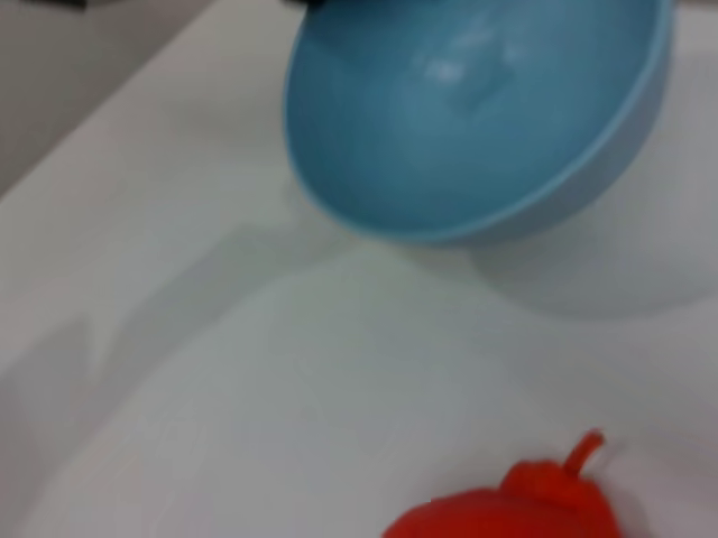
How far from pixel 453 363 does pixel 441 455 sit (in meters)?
0.042

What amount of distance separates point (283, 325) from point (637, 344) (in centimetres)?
18.2

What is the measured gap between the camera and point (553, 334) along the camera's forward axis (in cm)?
29.5

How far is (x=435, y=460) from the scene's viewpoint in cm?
29.1

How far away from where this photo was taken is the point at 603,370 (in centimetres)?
27.7

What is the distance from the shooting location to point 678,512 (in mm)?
239

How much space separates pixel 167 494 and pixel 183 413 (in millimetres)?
44

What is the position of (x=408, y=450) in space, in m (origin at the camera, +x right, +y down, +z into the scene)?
(0.019, 0.079, 0.299)

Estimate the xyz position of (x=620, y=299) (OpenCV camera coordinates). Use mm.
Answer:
(107, 12, 288)

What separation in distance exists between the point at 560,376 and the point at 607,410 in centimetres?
2.4

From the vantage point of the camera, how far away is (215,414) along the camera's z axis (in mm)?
363

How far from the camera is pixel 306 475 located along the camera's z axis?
31.7 centimetres

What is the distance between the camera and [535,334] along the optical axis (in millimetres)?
299

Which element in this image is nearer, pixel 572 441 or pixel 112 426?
pixel 572 441

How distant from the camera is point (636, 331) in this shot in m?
0.278

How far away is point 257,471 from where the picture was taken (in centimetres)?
33.1

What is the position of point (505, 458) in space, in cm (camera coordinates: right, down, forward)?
(5.6, 7.7, 27.7)

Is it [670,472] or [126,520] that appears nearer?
[670,472]

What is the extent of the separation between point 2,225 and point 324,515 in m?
0.434

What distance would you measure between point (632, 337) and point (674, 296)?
0.079 feet
